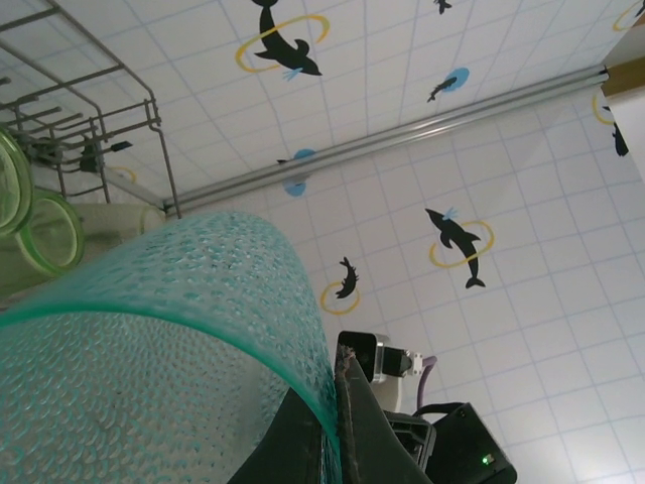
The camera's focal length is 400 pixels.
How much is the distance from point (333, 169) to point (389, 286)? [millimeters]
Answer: 275 millimeters
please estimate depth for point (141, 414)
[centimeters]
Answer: 13.8 centimeters
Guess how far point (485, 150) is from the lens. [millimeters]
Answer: 819 millimeters
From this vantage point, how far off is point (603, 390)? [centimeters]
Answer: 72.1 centimeters
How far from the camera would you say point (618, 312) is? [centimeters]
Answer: 73.9 centimeters
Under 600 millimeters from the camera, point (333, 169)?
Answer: no
